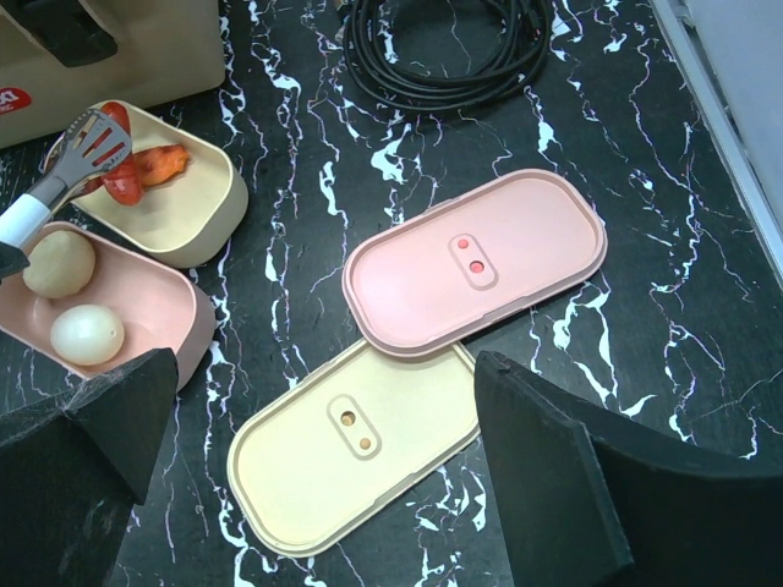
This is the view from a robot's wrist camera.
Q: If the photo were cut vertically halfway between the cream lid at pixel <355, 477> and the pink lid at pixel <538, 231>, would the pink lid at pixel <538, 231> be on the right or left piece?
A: right
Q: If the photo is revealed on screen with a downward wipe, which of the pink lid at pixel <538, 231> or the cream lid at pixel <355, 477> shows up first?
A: the pink lid
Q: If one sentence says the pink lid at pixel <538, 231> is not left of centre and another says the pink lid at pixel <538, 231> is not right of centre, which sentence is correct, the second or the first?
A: the first
